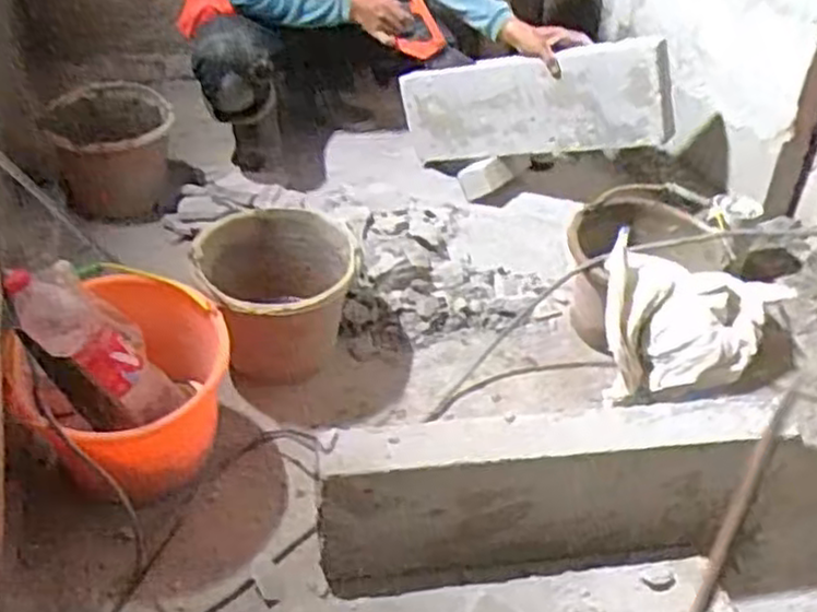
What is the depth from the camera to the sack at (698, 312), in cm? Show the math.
Opposite edges: (605, 293), (793, 293)
Physical size parallel to the image plane ≈ 26.2 cm
Apparent size = 793 − 605 = 188 px
Focal length ≈ 800 px
Distance = focal length × physical size / apparent size = 800 × 26.2 / 188 = 111.5 cm
